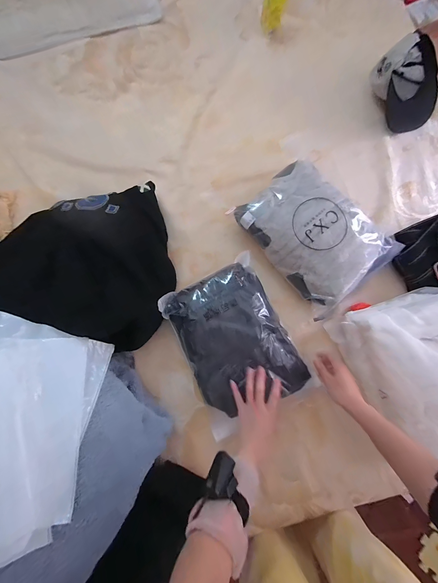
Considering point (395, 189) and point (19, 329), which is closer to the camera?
point (19, 329)

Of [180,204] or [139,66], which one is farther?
[139,66]

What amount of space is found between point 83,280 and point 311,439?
2.224ft

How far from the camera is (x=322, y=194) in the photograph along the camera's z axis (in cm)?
63.9

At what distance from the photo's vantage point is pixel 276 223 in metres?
0.632

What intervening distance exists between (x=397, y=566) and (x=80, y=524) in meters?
0.614

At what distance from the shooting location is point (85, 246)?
1.987 feet

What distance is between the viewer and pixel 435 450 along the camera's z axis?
1.632ft

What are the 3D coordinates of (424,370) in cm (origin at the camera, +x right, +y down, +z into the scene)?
(41.0, 15.8, 52.6)

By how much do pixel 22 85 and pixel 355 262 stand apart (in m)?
1.119

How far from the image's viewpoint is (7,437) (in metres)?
0.443

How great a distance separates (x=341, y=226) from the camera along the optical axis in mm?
625

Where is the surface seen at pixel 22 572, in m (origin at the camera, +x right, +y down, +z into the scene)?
(-0.305, 0.437, 0.406)

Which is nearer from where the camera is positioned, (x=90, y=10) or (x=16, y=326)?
(x=16, y=326)

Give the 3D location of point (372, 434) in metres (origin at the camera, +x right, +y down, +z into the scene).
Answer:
(0.282, 0.263, 0.484)

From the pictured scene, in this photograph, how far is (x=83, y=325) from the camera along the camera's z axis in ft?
1.859

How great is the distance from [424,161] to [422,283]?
15.36 inches

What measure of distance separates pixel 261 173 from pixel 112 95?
0.538 m

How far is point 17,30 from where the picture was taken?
2.710 feet

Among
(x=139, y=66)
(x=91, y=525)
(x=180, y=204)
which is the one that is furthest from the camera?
(x=139, y=66)

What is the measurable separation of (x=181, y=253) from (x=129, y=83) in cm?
58.9

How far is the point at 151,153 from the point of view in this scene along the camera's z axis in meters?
0.792

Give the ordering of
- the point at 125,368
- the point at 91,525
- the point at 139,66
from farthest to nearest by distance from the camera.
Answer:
the point at 139,66
the point at 125,368
the point at 91,525
